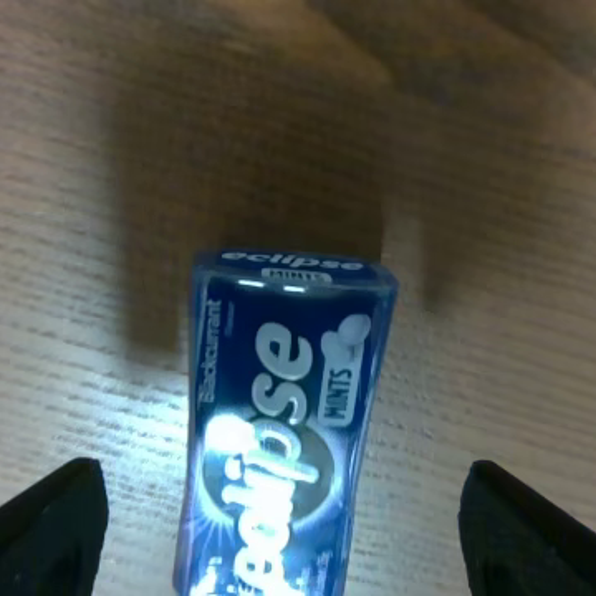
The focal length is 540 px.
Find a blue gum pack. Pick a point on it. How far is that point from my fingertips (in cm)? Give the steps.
Where the fingertips would meet: pixel (272, 489), depth ≈ 9.5 cm
Blue gum pack: pixel (292, 313), depth ≈ 9.8 cm
Ahead = object depth - fingertip depth = 9.8 - 9.5 = 0.3 cm
Right of the fingertips ≈ 0.3 cm
Down from the fingertips ≈ -3.1 cm
Distance = sqrt(ahead^2 + right^2 + down^2) = sqrt(0.3^2 + 0.3^2 + (-3.1)^2) = 3.1 cm
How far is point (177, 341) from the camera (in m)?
0.126
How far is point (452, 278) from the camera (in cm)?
12.2
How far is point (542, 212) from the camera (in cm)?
11.8
